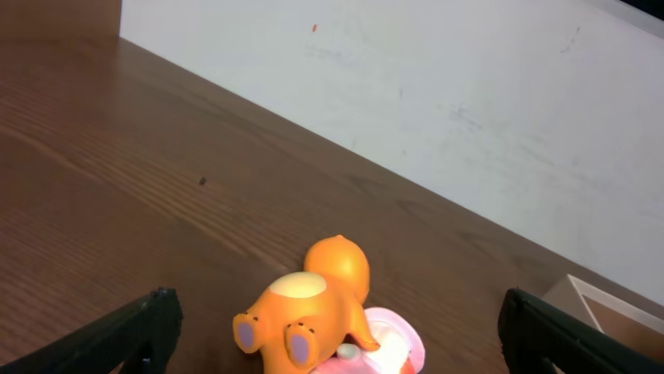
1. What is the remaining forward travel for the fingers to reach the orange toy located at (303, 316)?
about 8.4 cm
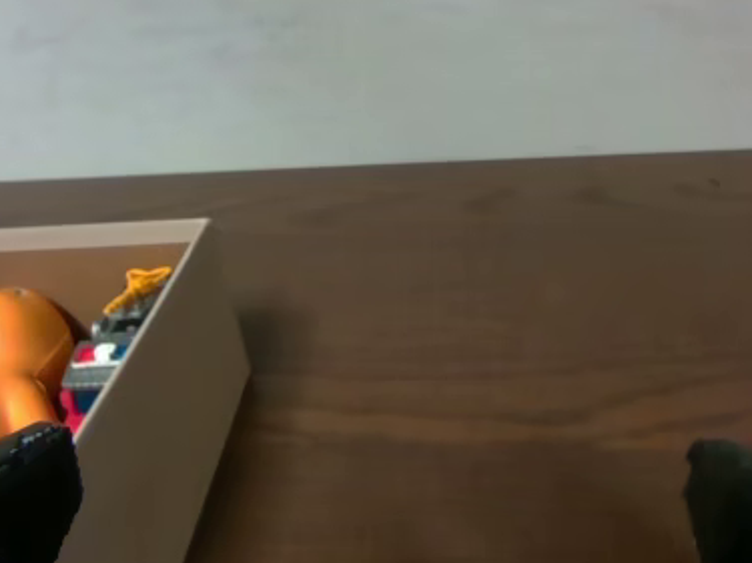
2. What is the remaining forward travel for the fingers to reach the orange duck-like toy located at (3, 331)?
about 20.1 cm
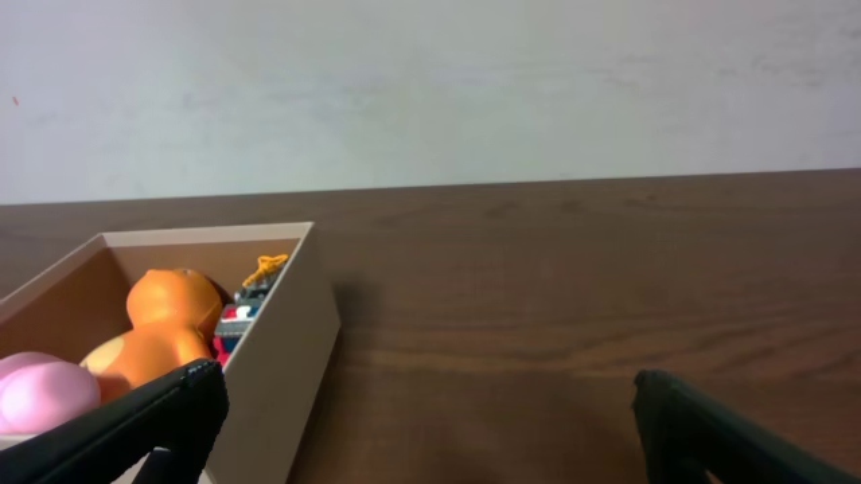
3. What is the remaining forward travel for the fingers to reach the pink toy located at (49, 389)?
about 9.6 cm
